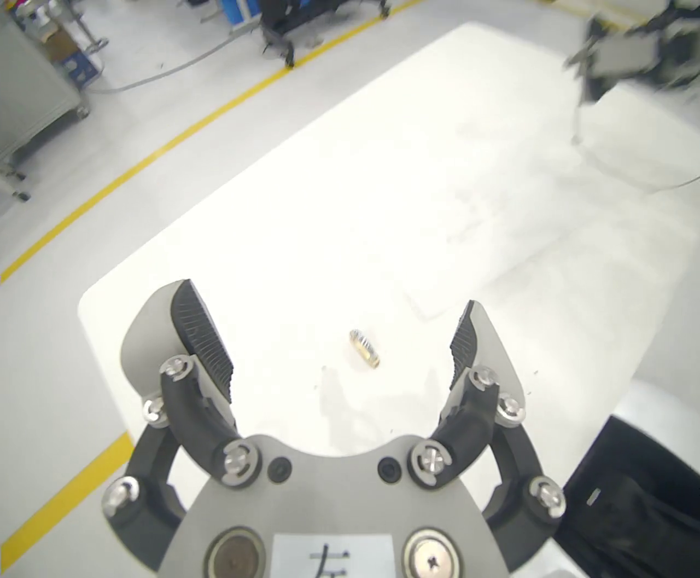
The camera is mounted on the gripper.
The camera is separated from the surface at (613, 213) by 34cm.
Of the small brass lock at (364, 348) and the surface at (451, 7), the one in front from the camera's view is the small brass lock at (364, 348).
The surface at (587, 272) is at a depth of 32cm.
The distance between the lens and the surface at (594, 217) is 34cm.
Along the camera's viewing axis, the surface at (71, 377) is 113cm out.
The surface at (302, 313) sits 34cm from the camera.
